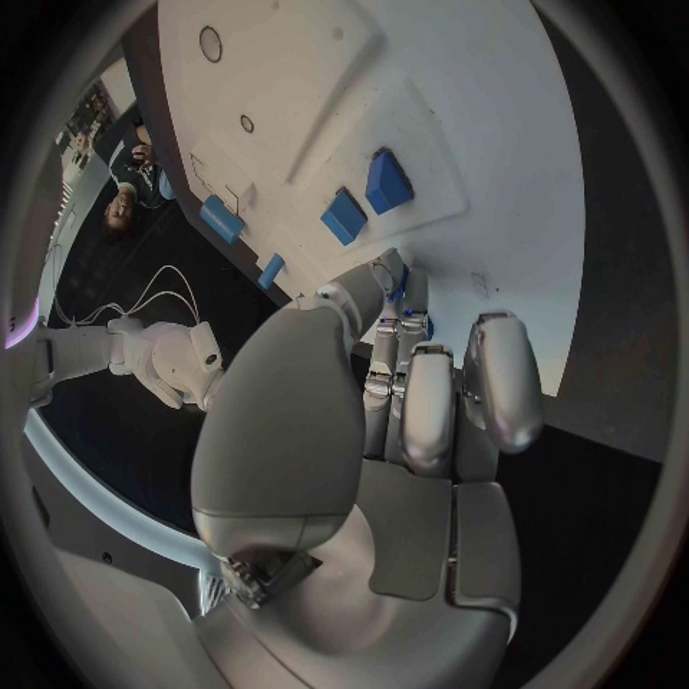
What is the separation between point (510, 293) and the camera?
90 millimetres

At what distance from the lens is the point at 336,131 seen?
0.074 meters

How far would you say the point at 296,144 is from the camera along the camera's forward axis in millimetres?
86

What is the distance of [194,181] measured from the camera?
0.649 feet

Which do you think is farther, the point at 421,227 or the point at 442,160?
the point at 421,227

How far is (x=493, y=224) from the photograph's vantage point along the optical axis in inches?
2.75

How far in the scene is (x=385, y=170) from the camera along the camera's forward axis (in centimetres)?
6.9

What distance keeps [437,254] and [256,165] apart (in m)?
0.148

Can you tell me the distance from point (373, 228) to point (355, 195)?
2.1cm

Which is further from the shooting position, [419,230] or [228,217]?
[228,217]

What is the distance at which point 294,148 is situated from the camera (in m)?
0.089

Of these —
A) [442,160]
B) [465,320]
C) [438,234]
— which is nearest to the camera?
[442,160]

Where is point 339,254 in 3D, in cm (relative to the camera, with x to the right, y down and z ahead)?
(-0.7, -6.5, 16.8)

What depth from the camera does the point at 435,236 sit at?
0.097 metres

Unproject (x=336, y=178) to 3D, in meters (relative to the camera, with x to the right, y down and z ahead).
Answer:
(-0.006, -0.076, 0.095)

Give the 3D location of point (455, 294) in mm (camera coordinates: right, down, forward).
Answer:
(75, -28, 122)

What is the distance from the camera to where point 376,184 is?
0.069 metres

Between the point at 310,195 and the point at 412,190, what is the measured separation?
0.074m

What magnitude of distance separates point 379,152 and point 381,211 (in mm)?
23

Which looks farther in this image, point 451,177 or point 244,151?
point 244,151

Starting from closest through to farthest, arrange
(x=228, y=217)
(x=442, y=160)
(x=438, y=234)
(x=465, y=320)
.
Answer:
(x=442, y=160), (x=438, y=234), (x=465, y=320), (x=228, y=217)

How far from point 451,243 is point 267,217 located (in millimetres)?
181
